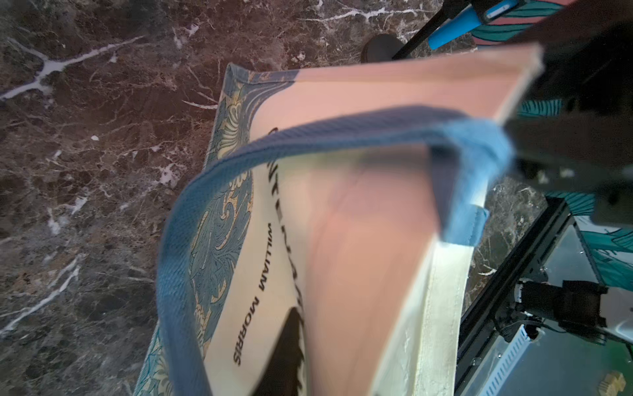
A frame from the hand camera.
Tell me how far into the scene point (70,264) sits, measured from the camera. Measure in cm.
approx. 24.2 cm

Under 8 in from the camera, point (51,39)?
no

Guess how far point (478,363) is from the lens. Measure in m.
approx. 0.426 m

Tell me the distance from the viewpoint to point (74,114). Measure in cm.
approx. 25.6 cm

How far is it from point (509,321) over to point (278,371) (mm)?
approx. 606 mm

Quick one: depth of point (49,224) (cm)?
approx. 23.9 cm

